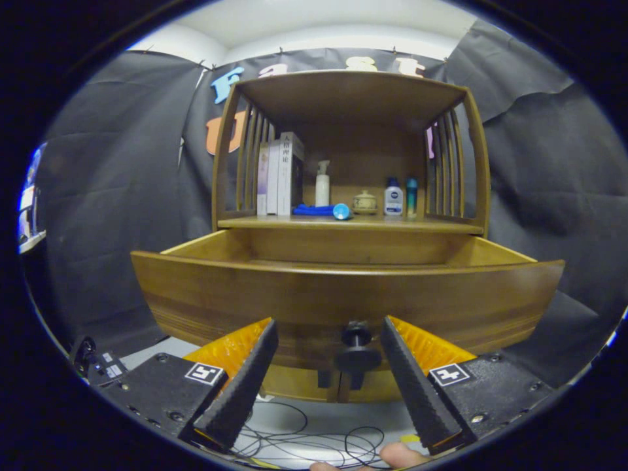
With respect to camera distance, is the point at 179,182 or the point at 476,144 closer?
the point at 476,144

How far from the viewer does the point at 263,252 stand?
0.484m

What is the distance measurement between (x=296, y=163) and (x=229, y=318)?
1.751 ft

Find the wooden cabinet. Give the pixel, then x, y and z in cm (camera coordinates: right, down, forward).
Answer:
[349,99], at (8.4, -42.4, 44.5)

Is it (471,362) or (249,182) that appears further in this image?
(249,182)

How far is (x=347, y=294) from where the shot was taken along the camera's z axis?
14.3 cm

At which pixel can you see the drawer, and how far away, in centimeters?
(348, 294), 14.3 centimeters

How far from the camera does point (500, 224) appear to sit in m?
0.690

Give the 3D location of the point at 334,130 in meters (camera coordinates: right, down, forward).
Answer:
(0.063, -0.419, 0.644)

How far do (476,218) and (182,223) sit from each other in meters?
1.325

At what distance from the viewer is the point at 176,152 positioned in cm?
94.0

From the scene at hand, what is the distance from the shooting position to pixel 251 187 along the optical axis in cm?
54.7

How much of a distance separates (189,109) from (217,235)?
1285 mm

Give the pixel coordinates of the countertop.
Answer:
(276, 223)

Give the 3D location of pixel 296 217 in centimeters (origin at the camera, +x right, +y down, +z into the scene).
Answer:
(-3.9, -4.6, 47.4)

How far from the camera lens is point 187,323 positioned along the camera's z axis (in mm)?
175

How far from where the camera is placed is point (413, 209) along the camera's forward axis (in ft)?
2.082

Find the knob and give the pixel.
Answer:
[357,346]

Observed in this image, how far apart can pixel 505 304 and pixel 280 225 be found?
0.354 m

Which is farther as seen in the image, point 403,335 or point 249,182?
point 249,182

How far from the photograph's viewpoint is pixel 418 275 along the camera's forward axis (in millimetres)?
133
